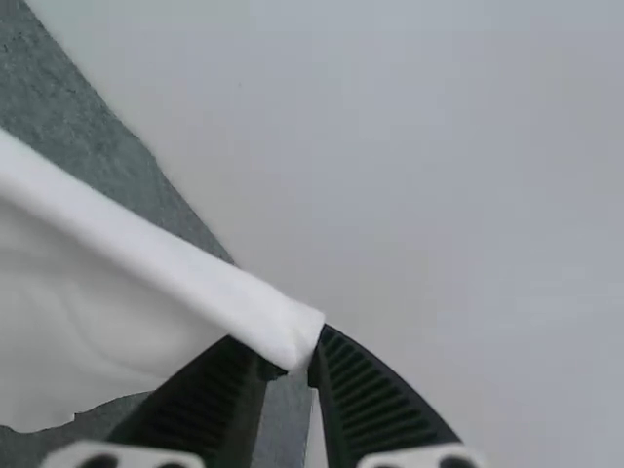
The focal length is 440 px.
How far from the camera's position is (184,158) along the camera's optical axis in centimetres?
47.7

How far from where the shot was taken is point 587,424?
48.9 cm

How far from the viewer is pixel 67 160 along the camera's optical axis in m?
0.37

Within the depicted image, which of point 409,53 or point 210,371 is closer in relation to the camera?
point 210,371

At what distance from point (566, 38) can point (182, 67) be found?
0.34m

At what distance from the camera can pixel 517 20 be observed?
0.35m

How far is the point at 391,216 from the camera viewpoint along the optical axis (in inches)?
19.03

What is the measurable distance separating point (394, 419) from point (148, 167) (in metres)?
0.44

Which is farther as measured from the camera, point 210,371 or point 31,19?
point 31,19

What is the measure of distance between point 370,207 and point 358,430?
15.89 inches

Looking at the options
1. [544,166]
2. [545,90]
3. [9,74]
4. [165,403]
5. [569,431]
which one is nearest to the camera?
[165,403]

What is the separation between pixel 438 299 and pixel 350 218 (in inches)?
6.39

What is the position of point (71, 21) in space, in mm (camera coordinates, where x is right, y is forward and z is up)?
(-224, 394, 191)

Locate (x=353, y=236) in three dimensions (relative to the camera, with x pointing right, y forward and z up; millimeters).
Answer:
(37, 509, -2)

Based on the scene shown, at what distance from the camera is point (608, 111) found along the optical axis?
393 millimetres

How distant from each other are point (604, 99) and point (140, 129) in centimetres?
44.2

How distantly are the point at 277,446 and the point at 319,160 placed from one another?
33.8 cm

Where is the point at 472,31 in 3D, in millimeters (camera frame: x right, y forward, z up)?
(124, 362, 167)

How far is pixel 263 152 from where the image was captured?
46.0 cm

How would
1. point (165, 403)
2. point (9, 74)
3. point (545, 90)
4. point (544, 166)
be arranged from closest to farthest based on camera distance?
point (165, 403), point (9, 74), point (545, 90), point (544, 166)

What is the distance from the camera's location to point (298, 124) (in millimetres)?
434

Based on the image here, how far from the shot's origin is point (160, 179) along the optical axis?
47.8 cm

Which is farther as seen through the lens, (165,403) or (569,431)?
(569,431)
